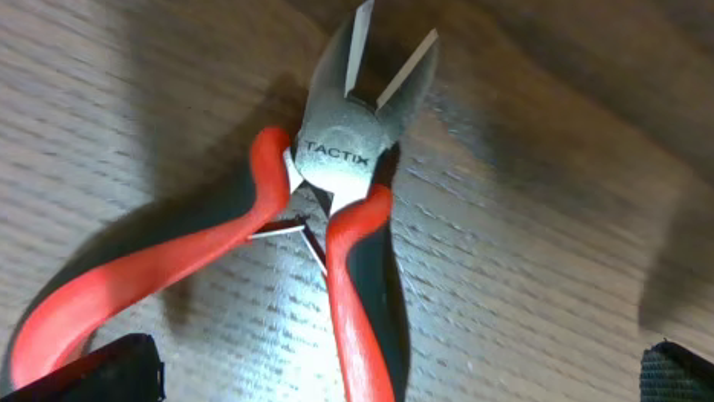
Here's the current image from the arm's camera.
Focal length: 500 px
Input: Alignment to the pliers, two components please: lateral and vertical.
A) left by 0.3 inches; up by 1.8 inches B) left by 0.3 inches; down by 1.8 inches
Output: A)
